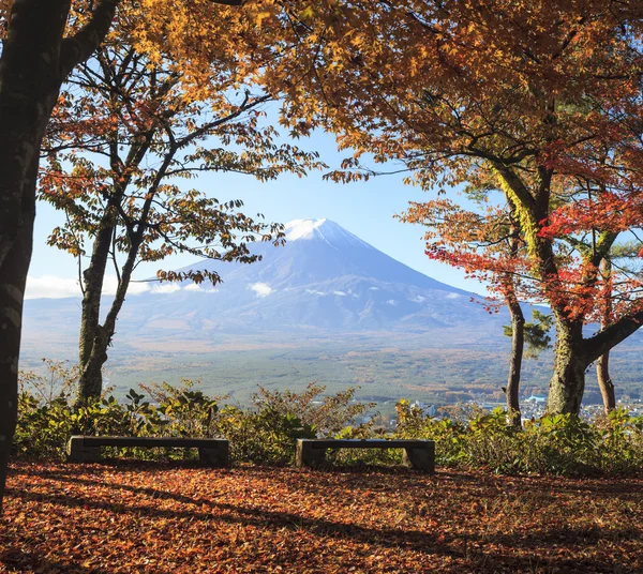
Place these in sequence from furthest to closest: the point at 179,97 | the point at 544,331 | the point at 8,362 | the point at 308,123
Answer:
the point at 544,331
the point at 179,97
the point at 308,123
the point at 8,362

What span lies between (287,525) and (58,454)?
4020 millimetres

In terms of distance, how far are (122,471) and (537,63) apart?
243 inches

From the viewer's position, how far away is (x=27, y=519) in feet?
12.7

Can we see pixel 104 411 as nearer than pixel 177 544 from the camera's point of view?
No

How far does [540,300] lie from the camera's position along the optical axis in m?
9.56

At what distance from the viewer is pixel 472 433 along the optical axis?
751cm

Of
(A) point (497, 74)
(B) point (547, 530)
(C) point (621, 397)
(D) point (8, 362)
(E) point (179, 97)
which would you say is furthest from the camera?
(C) point (621, 397)

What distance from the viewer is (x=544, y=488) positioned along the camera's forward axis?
582 centimetres

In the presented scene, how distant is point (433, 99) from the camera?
8344mm

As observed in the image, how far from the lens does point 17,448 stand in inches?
269

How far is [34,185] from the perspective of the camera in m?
3.12

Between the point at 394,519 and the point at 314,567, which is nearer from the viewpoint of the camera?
the point at 314,567

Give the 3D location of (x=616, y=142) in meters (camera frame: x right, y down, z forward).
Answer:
(4.14, -2.02, 7.96)

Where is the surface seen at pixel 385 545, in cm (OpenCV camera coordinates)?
(42, 171, 375)

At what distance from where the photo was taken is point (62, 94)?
824cm

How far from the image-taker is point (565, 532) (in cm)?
415

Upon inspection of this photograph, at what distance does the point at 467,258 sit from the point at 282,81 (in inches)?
211

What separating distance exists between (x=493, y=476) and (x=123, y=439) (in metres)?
4.25

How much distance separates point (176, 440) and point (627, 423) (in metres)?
5.88

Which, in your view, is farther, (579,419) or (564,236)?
(564,236)

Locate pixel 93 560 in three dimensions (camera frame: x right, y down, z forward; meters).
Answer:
(-1.32, 1.59, 3.30)

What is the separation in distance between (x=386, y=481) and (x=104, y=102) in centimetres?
674
